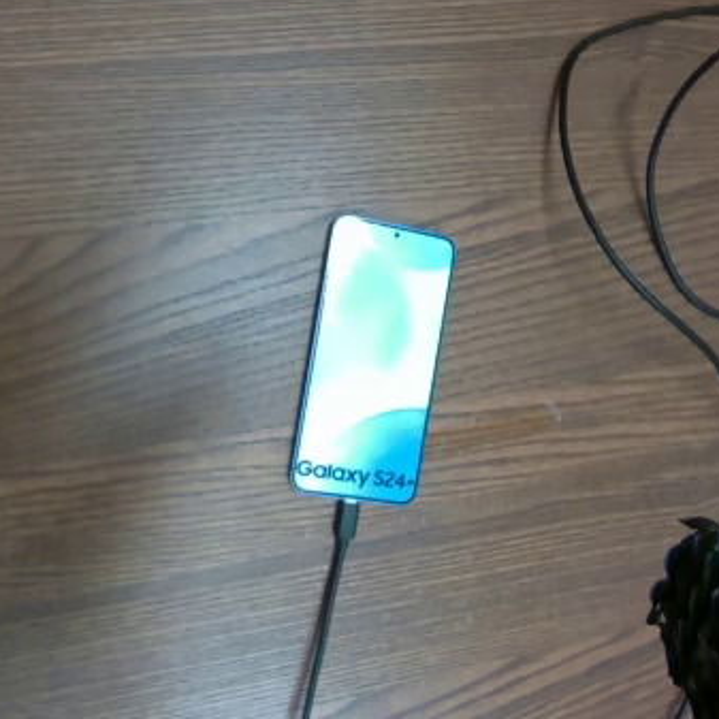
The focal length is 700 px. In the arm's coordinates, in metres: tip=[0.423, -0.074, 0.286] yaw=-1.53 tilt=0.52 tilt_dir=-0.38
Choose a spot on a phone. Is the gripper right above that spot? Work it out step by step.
Phone: pixel (389, 261)
Where the gripper would land: (166, 403)
Error right in the image ≈ 0.124 m
Error up in the image ≈ 0.081 m
Image right, in the arm's axes = (cos(yaw), sin(yaw)) = (cos(-1.53), sin(-1.53)) = (0.041, -0.999)
Image up, in the arm's axes = (-sin(yaw), cos(yaw)) = (0.999, 0.041)
Move = error right × image right + error up × image up = 0.124 × (0.041, -0.999) + 0.081 × (0.999, 0.041) = (0.086, -0.121) m
Target = tip + move = (0.423, -0.074) + (0.086, -0.121) = (0.509, -0.195) m
Distance to move = √(0.086² + (-0.121)²) = 0.148 m
Lined up (within 0.02 m)? 0.148 ≥ 0.02, so no
